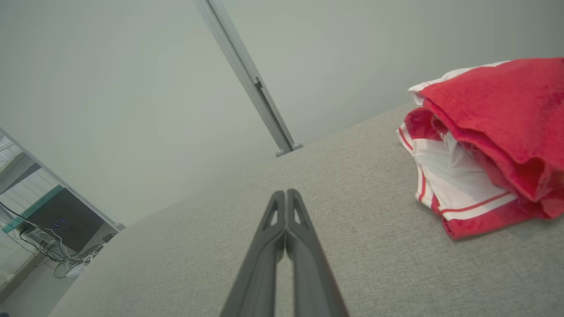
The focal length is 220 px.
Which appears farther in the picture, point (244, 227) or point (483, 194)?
point (244, 227)

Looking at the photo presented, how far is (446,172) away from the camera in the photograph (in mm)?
235

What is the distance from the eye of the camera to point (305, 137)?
818 mm

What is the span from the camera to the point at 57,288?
4.756 ft

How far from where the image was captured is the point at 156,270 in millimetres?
362

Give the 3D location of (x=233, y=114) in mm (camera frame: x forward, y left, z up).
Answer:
(783, 167, 215)

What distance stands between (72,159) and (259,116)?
85.3 centimetres

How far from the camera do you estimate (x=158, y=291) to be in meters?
0.320

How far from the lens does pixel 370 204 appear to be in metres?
0.259

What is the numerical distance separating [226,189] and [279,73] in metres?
0.424

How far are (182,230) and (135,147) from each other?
0.637m

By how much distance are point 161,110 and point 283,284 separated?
2.581ft

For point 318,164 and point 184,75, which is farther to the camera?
point 184,75

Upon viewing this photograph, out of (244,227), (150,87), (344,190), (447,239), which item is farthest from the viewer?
(150,87)

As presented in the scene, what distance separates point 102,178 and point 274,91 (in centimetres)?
88.0

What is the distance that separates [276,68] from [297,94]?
0.106m

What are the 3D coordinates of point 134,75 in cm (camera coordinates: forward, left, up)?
(71.7, 48.5, 33.1)

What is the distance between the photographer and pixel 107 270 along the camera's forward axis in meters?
0.460

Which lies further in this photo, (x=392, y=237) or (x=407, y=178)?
(x=407, y=178)

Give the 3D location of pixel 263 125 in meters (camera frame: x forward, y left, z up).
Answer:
(0.803, 0.062, 0.180)

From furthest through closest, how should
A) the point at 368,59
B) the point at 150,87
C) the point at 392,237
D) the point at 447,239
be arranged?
1. the point at 150,87
2. the point at 368,59
3. the point at 392,237
4. the point at 447,239

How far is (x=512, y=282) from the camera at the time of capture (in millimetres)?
148

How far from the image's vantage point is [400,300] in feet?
0.574
